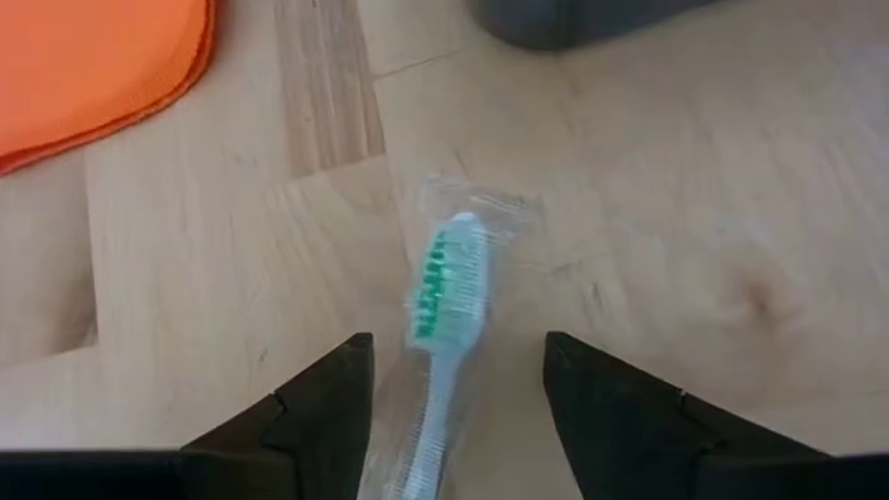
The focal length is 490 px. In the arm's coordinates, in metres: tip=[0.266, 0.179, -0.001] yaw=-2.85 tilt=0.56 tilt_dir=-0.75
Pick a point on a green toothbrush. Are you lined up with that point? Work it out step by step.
Green toothbrush: pixel (439, 320)
Spot straight below the gripper: (458, 349)
Error right in the picture ≈ -0.004 m
Error up in the picture ≈ 0.007 m
Picture right, in the arm's axes = (cos(yaw), sin(yaw)) = (cos(-2.85), sin(-2.85)) = (-0.958, -0.287)
Picture up, in the arm's axes = (-sin(yaw), cos(yaw)) = (0.287, -0.958)
Move = error right * picture right + error up * picture up = -0.004 * (-0.958, -0.287) + 0.007 * (0.287, -0.958) = (0.006, -0.006) m
Target = tip + move = (0.266, 0.179) + (0.006, -0.006) = (0.272, 0.173) m
Distance to move = sqrt(0.006^2 + (-0.006)^2) = 0.008 m
Lined up (within 0.02 m)? 0.008 < 0.02, so yes
